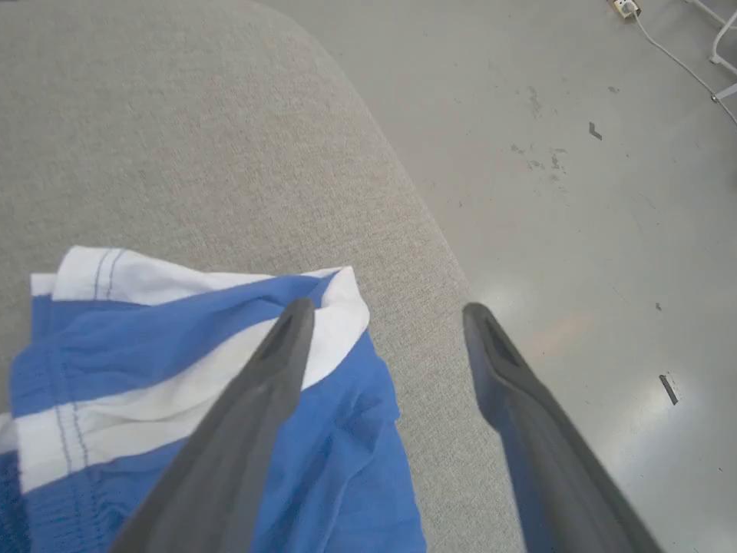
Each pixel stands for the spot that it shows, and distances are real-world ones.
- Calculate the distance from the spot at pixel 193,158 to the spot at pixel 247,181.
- 3.1 centimetres
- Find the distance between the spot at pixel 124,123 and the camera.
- 20.2 centimetres
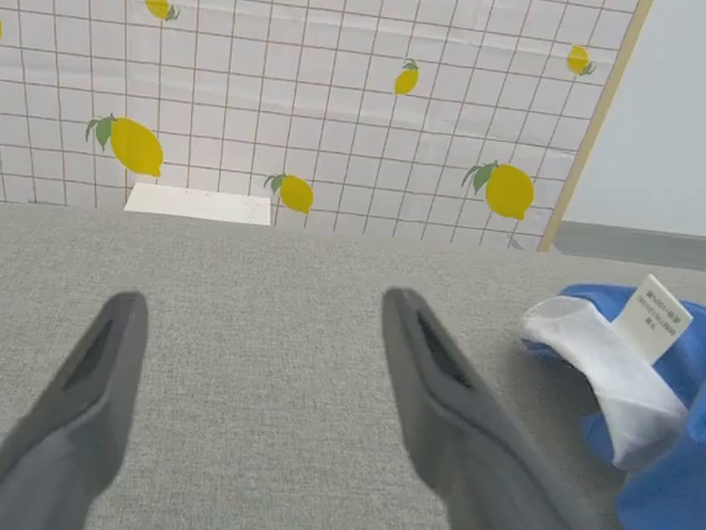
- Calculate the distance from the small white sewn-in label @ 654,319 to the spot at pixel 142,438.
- 21.2 centimetres
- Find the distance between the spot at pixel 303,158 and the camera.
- 91.6 centimetres
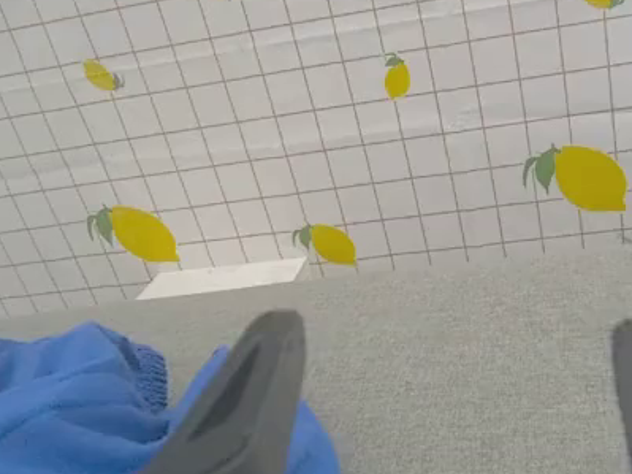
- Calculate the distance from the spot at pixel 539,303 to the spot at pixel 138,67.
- 70.7 centimetres
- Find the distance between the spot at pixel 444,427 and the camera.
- 30.0 centimetres
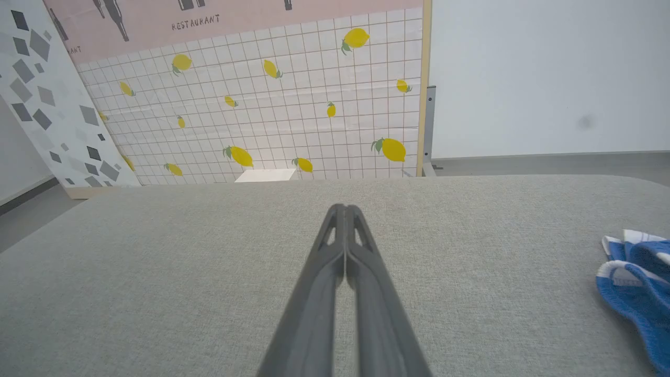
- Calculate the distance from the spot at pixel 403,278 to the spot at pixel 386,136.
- 68.5 centimetres
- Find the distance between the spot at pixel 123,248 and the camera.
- 33.2 centimetres
